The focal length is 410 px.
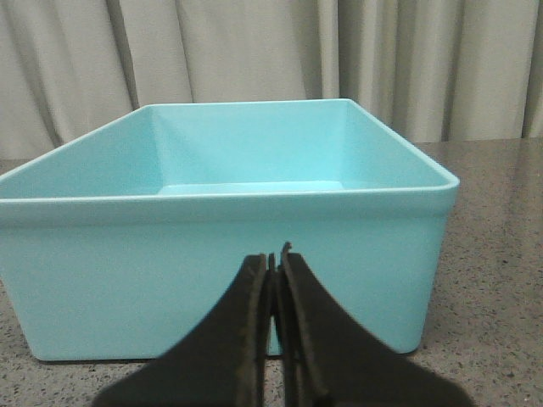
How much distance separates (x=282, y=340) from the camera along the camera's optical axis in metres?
0.107

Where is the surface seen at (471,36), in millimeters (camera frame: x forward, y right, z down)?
(674, 320, -238)

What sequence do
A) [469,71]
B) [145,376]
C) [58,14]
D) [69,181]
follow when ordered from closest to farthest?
[145,376] < [69,181] < [58,14] < [469,71]

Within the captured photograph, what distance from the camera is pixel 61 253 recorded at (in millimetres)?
201

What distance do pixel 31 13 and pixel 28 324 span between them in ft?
1.813

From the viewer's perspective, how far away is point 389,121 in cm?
73.3

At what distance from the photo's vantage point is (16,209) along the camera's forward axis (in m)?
0.191

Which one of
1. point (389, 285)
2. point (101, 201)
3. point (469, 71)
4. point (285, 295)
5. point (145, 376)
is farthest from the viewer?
point (469, 71)

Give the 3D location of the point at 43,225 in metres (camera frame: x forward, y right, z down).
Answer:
(0.194, -0.106, 0.019)

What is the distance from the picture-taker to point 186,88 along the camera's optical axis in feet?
2.125

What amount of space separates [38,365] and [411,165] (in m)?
0.244

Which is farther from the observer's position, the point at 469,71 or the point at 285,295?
the point at 469,71

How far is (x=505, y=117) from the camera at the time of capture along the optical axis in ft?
2.275

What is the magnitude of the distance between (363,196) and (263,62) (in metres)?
0.497

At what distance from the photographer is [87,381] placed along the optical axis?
220 mm

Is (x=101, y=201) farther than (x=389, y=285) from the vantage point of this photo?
No

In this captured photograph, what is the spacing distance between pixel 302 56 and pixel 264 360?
24.61 inches

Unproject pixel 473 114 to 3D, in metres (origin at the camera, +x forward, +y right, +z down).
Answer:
(0.707, 0.340, -0.118)

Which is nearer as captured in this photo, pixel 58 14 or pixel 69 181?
pixel 69 181

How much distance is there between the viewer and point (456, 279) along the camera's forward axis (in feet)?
0.987

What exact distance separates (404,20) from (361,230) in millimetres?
585

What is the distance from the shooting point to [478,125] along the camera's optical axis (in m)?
0.709

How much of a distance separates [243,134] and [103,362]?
1.016ft
